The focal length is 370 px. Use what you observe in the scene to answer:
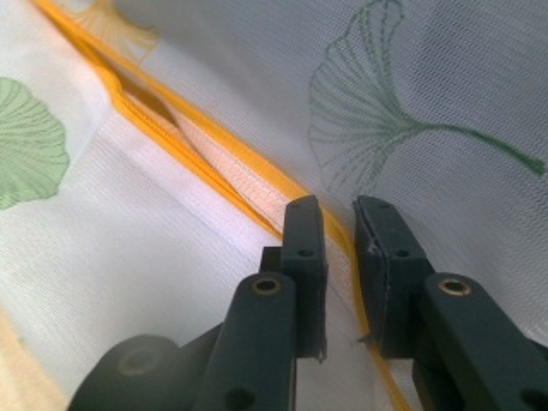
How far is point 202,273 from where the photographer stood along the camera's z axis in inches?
5.52

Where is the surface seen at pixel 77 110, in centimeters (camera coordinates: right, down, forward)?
(-9.0, -4.4, 17.9)

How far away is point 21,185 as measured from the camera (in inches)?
7.02

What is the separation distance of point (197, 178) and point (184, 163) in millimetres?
10

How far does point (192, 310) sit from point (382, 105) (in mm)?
99

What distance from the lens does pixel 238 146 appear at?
0.14 meters

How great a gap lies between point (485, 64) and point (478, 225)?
0.144 ft

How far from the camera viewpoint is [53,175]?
17.6 centimetres

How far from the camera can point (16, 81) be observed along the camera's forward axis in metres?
0.19

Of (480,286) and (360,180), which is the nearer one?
(480,286)

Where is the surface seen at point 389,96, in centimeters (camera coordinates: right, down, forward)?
(3.7, -3.5, 11.7)

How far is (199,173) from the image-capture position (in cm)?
14.6

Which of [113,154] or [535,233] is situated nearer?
[535,233]

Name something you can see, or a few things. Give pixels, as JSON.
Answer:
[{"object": "orange band", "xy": [336, 232]}]

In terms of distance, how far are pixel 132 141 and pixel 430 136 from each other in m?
0.12

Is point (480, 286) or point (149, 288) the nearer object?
point (480, 286)

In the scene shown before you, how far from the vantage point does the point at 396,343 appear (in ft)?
0.26

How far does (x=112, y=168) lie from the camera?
168 mm
